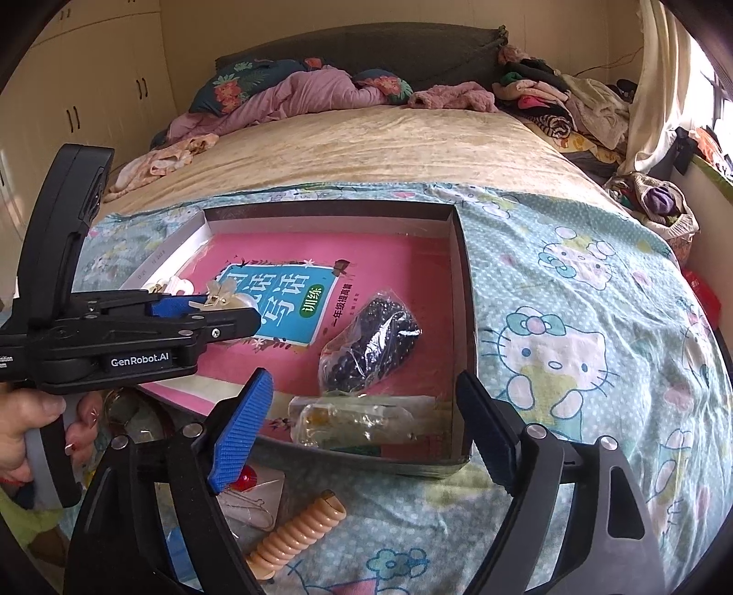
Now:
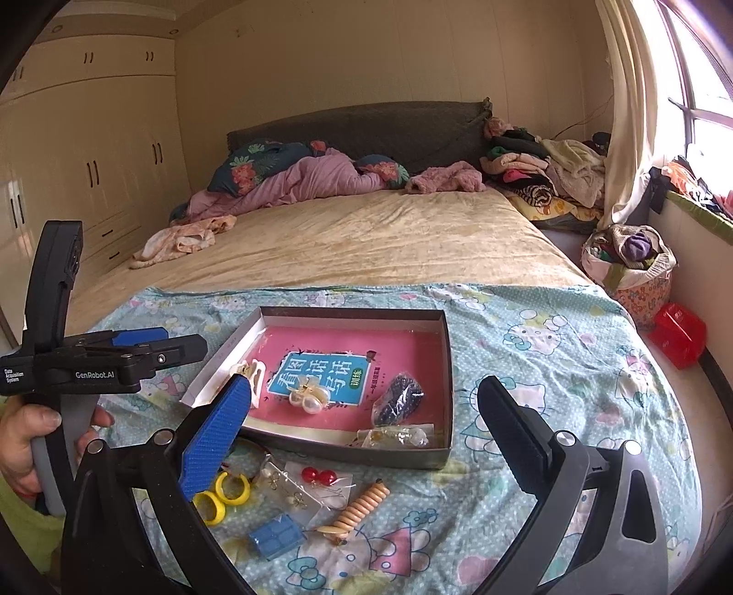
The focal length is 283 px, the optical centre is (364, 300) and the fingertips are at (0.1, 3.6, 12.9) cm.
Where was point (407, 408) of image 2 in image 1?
[389, 357]
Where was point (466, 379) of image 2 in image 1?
[490, 311]
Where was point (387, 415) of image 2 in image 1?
[347, 373]
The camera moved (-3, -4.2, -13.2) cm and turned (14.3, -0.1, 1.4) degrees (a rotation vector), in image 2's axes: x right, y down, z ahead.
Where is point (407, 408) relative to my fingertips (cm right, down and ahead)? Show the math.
In image 1: (389, 357)
Lens distortion: too large to triangulate
Estimated depth ≈ 27.1 cm
Right of the camera ≈ 4.5 cm
Down from the camera ≈ 11.0 cm
Offset = (right, down, depth) − fingertips = (4.5, 11.0, 27.1) − (0.1, 3.6, 12.9) = (4.4, 7.4, 14.2) cm
If I closed now, would that point be between the fingertips? no
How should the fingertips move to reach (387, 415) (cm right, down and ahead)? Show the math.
In image 1: (347, 373)
Lens distortion: too large to triangulate
Estimated depth ≈ 25.5 cm
Right of the camera ≈ 2.3 cm
Down from the camera ≈ 11.1 cm
Offset = (right, down, depth) − fingertips = (2.3, 11.1, 25.5) − (0.1, 3.6, 12.9) = (2.2, 7.5, 12.6) cm
If I closed now, would that point be between the fingertips? no
